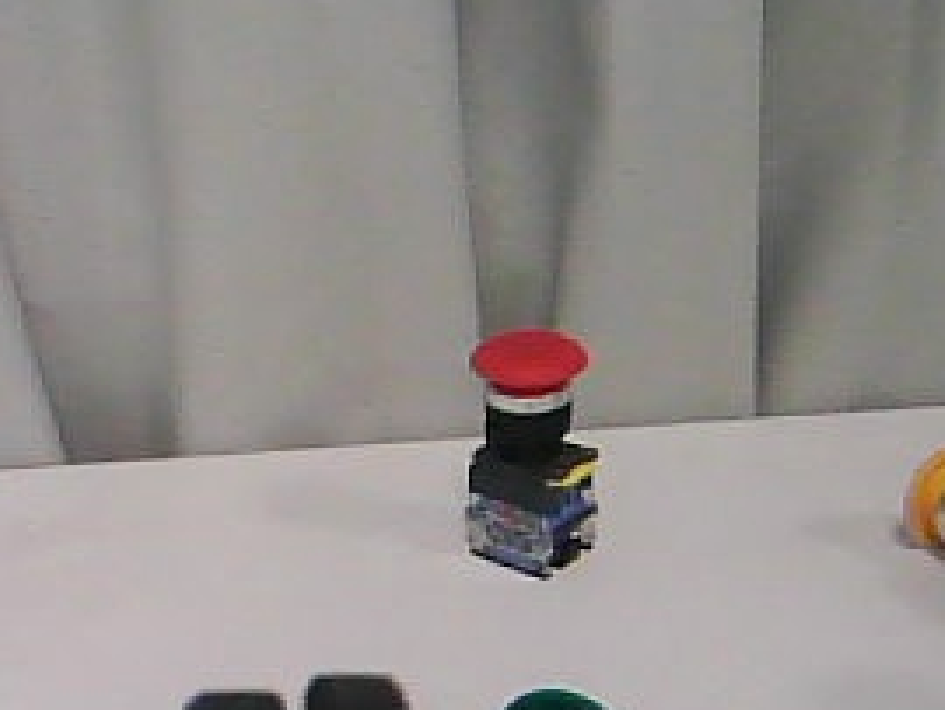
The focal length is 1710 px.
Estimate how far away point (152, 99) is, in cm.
62.6
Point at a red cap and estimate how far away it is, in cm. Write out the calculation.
Pixel: (526, 361)
Endpoints: (474, 363), (586, 363)
Apparent span = 586 - 474 = 112 px
True span: about 3.6 cm
Distance from the camera = focal length * true span / apparent span = 1710 * 3.6 / 112 = 55.0 cm
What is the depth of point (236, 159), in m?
0.626
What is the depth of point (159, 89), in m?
0.622
